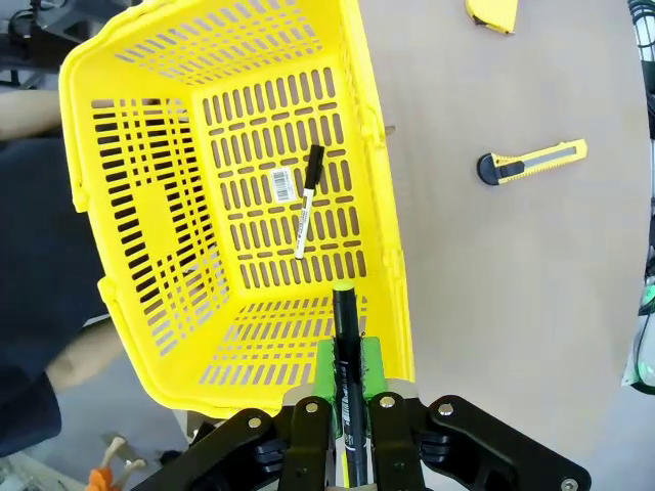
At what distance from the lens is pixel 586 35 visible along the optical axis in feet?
1.022

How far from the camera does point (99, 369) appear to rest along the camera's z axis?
0.504 m

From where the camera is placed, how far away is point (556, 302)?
0.419 m

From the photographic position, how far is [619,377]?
1.422 ft

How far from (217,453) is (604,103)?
49.9 cm

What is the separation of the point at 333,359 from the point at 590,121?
1.397 feet

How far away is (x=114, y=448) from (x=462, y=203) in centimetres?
276.9

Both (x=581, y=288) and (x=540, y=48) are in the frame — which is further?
(x=581, y=288)

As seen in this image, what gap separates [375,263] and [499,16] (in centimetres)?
32.1

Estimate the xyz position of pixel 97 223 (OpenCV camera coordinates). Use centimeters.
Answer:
(-19.7, -2.1, 27.9)

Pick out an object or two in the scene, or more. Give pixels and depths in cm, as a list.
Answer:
- thin black pen [345, 312]: 13.7 cm

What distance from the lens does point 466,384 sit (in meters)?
0.477

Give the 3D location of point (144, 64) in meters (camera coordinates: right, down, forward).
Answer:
(-0.171, -0.173, 0.293)

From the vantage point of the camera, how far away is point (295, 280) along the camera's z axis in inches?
18.28

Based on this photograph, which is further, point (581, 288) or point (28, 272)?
point (581, 288)

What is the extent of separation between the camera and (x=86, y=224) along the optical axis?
41.2 centimetres

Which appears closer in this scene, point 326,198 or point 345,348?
point 345,348

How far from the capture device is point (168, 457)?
203.0 cm
